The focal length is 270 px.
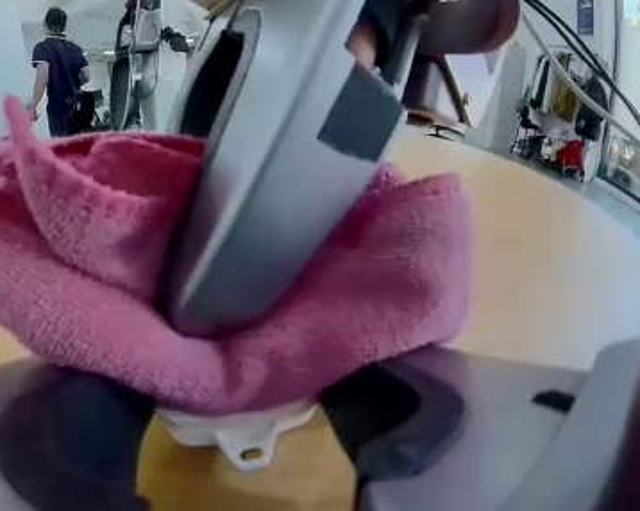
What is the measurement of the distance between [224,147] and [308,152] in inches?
0.95

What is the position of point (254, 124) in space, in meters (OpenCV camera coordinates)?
(-0.015, -0.032, 0.059)

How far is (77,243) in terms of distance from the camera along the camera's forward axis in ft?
0.166

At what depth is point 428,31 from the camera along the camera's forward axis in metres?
0.091

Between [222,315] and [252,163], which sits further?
[222,315]

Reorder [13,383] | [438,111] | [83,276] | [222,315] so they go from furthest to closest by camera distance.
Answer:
[438,111], [222,315], [83,276], [13,383]

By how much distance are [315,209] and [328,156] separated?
1.5 centimetres

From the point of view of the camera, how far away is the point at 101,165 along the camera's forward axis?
5.1cm

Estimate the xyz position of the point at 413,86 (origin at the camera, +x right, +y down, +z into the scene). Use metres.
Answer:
(0.046, -0.072, 0.109)

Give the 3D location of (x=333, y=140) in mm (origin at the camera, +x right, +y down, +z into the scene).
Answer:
(4, -28, 63)

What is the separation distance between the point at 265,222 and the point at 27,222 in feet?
0.215

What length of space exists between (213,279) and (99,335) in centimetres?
3.5

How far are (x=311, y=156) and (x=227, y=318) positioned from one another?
0.183ft

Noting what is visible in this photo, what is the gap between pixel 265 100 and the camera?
0.187ft

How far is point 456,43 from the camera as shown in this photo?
8.9 centimetres

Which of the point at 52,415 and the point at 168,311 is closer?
the point at 52,415

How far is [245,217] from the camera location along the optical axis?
0.216 feet

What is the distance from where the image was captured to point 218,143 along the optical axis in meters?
0.067

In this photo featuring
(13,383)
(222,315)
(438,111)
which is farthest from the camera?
(438,111)

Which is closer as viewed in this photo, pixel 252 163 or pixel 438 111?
pixel 252 163

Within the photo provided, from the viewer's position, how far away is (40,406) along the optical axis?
2.9 centimetres

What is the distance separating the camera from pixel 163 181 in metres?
0.063
